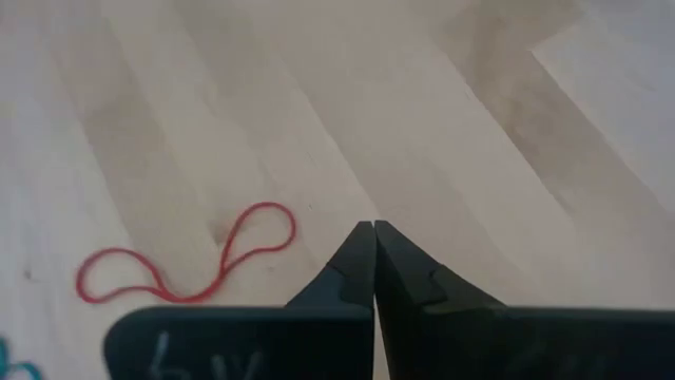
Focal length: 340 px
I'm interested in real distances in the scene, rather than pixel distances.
Length of the straight line joining the spot at (543,277) and the spot at (399,248)?
Approx. 14.8 centimeters
Length of the straight line joining the spot at (55,144) and the spot at (162,151)?
Approx. 7.7 centimeters
Length of the straight line joining the spot at (579,213) and the spot at (407,342)?
Approx. 18.2 centimeters
Of the spot at (399,248) and the spot at (579,213), which lies nearer to the camera?
The spot at (399,248)
Okay, the spot at (543,277) versus the spot at (407,342): which one's closer to the camera?
The spot at (407,342)
whats closer to the camera the spot at (55,144) or the spot at (649,304)
The spot at (649,304)
What depth would a depth sensor at the camera report for the spot at (162,151)?
Approx. 22.4 centimeters
